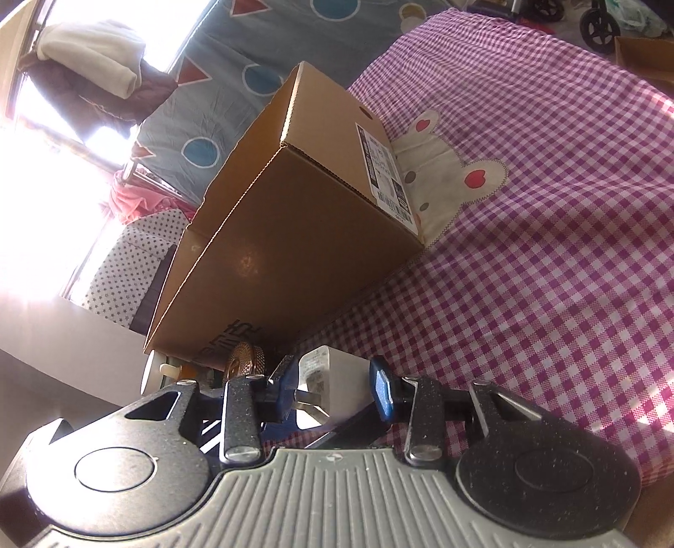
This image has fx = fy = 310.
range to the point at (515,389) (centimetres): 11.4
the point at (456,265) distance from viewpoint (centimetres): 16.6
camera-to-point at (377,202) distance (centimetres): 16.8
